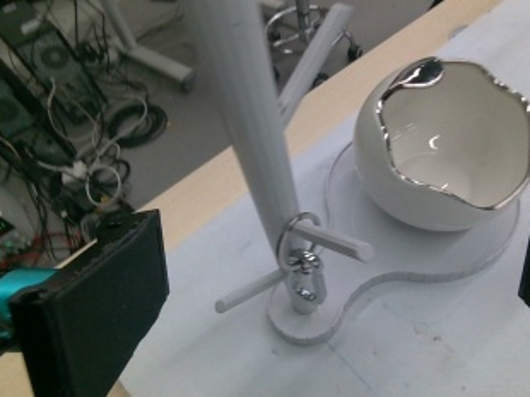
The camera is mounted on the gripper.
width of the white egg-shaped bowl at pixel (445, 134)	12.3 centimeters
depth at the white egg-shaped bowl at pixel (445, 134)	32.0 centimeters
